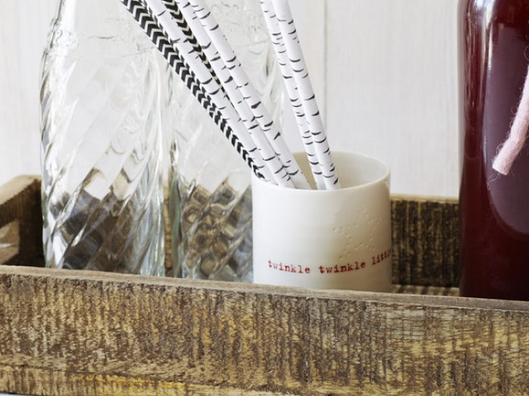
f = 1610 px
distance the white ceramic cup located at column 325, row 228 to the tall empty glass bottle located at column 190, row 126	4.2 in
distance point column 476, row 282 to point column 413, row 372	3.0 in
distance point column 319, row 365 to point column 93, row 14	8.4 in
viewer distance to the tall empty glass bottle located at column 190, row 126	32.8 in
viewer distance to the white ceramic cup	30.3 in
